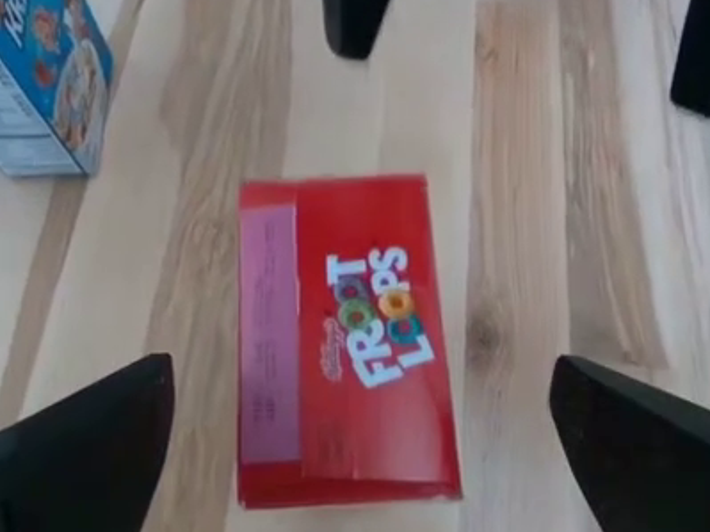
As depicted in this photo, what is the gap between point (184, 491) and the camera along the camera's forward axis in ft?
0.709

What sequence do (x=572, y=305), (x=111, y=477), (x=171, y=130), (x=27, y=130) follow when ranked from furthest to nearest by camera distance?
(x=171, y=130), (x=572, y=305), (x=27, y=130), (x=111, y=477)

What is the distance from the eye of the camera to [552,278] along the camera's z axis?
0.260 metres

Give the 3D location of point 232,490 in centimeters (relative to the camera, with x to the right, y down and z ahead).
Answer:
(-4.8, 8.7, 21.7)

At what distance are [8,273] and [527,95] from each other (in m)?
0.263

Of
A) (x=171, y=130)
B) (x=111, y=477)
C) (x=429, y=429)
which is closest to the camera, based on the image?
(x=111, y=477)

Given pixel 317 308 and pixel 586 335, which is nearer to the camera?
pixel 317 308

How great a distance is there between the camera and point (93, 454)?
7.2cm

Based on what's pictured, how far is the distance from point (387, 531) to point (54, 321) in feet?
0.536

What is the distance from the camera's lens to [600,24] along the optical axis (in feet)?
1.050

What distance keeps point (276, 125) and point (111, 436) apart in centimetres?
22.8

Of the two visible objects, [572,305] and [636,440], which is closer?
[636,440]

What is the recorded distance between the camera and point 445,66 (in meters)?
0.304

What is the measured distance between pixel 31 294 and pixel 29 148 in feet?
0.209

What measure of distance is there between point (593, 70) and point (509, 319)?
14.7 centimetres

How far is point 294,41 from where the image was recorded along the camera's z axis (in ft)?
1.005

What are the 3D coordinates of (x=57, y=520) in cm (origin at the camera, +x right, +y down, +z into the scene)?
(-3.5, 3.0, 6.4)

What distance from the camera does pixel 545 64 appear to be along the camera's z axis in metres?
0.307

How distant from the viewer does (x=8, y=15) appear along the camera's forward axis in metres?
0.193

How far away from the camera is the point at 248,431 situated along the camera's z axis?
0.365 ft

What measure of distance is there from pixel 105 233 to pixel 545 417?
207 mm

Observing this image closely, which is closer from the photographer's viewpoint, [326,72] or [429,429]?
[429,429]

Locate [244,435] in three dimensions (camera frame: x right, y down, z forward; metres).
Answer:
(-0.022, 0.033, 0.111)
